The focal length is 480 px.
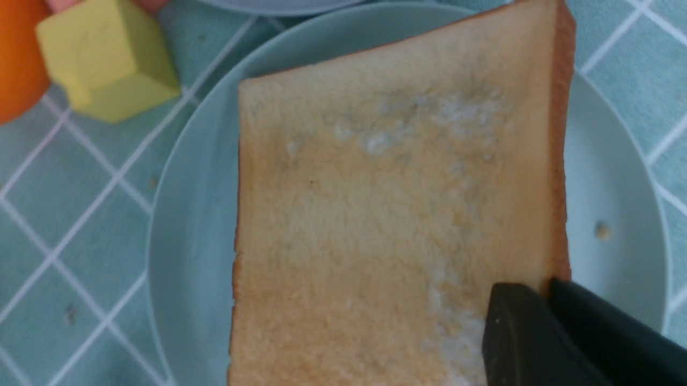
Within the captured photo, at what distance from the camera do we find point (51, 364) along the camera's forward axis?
0.220 m

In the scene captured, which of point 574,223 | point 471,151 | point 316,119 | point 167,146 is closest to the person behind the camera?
point 471,151

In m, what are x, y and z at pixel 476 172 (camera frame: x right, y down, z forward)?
(0.032, -0.007, 0.121)

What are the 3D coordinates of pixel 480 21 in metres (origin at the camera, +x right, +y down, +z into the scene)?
(0.035, -0.046, 0.126)

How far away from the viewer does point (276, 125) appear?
16.0cm

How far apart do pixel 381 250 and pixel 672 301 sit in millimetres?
123

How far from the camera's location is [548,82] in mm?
115

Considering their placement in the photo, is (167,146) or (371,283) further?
(167,146)

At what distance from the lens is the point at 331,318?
138 mm

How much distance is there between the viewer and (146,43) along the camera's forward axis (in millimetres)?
201

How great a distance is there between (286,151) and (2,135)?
0.554 feet

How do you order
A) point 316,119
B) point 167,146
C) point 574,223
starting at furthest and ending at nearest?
point 167,146, point 574,223, point 316,119

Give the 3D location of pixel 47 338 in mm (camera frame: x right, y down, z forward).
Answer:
(-136, 64, 222)

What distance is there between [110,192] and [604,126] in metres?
0.212

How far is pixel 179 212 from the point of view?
0.203 metres

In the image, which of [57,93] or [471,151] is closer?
[471,151]

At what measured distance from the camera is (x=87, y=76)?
0.189 meters

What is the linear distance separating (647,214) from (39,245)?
10.24 inches

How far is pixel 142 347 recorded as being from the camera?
21.2cm

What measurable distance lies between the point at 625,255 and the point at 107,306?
21.6cm

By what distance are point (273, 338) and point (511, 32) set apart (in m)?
0.107

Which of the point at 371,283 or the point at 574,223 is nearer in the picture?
the point at 371,283

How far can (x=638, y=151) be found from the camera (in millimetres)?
178
